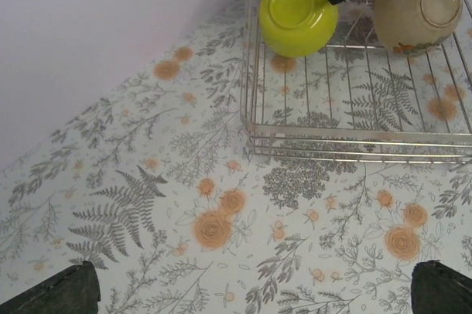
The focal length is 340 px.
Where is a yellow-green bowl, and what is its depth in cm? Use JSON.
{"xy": [299, 16], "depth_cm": 43.1}
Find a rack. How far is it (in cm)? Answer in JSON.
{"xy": [355, 103], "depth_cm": 48.2}
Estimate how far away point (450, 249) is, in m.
0.38
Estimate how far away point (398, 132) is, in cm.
32.7
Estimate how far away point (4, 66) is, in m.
0.36
